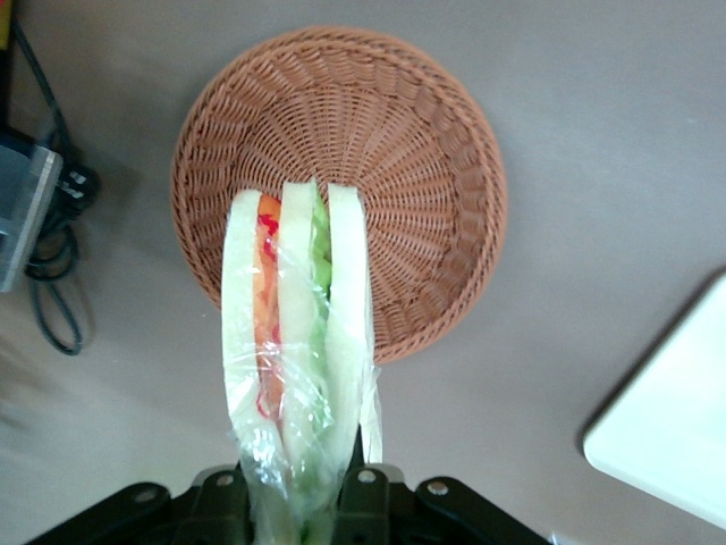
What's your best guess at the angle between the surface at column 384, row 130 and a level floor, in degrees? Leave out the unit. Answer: 1
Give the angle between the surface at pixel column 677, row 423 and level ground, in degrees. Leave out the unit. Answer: 0
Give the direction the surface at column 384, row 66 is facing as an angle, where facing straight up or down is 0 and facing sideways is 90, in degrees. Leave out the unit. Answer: 60
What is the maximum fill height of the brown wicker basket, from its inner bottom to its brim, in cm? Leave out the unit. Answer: 4.7
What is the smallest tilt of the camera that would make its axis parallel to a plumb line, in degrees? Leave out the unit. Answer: 21
